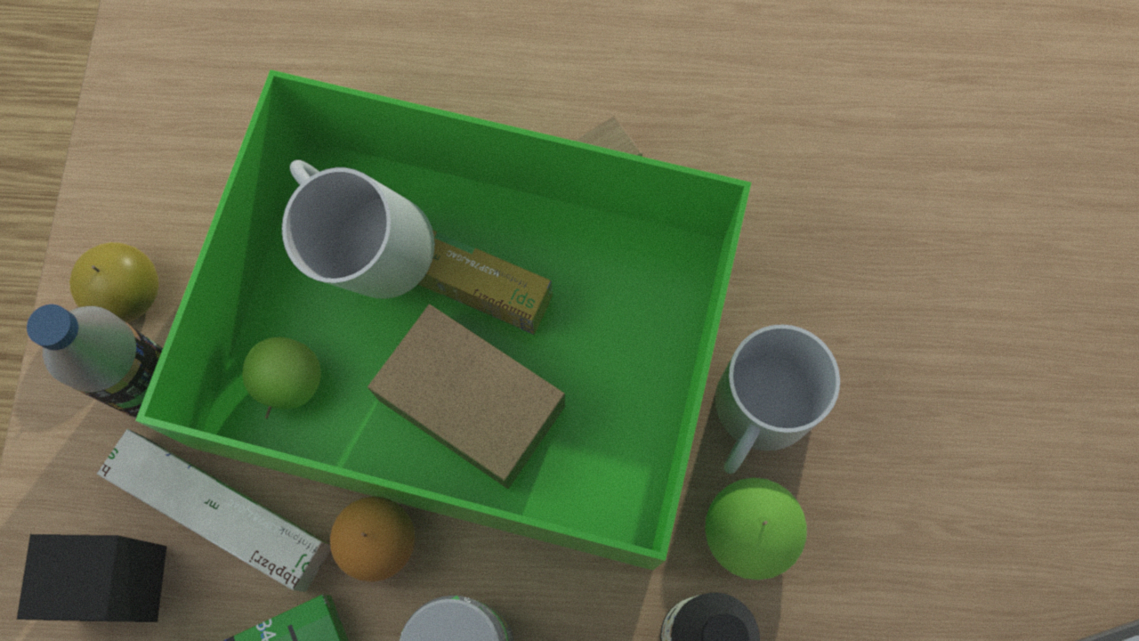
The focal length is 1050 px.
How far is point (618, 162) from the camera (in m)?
0.840
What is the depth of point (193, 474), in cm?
83.8
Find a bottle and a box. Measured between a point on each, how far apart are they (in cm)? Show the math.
Bottle: pixel (96, 354), depth ≈ 75.8 cm
Box: pixel (215, 511), depth ≈ 82.9 cm
Gap across the image ≈ 14.1 cm
Depth gap = 82.9 - 75.8 = 7.1 cm
Total distance = √(gap across the image² + depth gap²) = √(14.1² + 7.1²) = 15.8 cm
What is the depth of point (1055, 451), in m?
0.882
